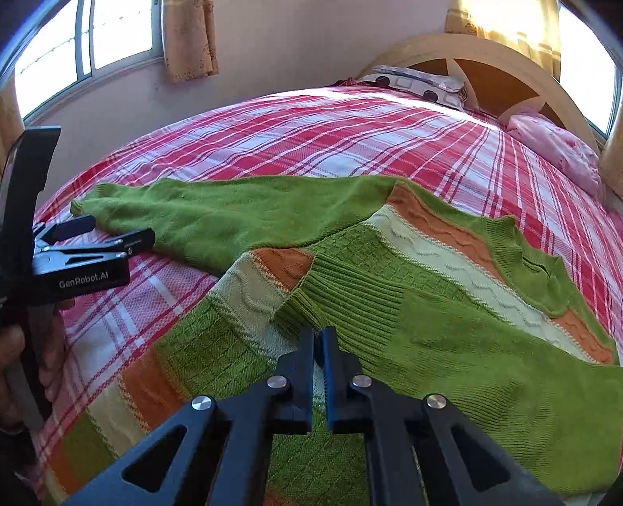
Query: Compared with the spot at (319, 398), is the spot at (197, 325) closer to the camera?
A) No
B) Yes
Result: A) No
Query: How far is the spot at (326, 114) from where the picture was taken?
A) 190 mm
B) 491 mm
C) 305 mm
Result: B) 491 mm
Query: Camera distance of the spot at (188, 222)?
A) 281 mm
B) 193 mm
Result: B) 193 mm
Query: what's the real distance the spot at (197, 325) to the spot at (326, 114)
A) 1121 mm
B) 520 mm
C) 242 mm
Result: B) 520 mm
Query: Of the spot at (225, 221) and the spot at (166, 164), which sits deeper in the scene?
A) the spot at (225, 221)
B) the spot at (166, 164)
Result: B) the spot at (166, 164)
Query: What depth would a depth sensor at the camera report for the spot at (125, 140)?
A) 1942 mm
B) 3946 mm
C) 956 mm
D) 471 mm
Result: C) 956 mm
